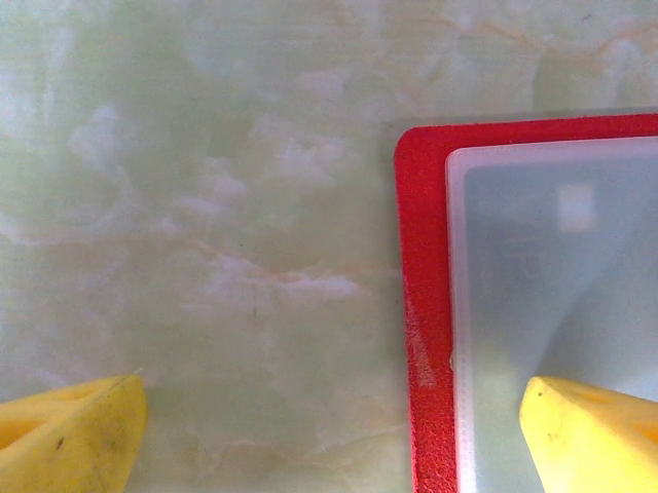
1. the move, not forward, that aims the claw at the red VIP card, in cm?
right: 4.7 / up: 3.2
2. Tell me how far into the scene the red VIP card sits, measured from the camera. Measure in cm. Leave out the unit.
9.3
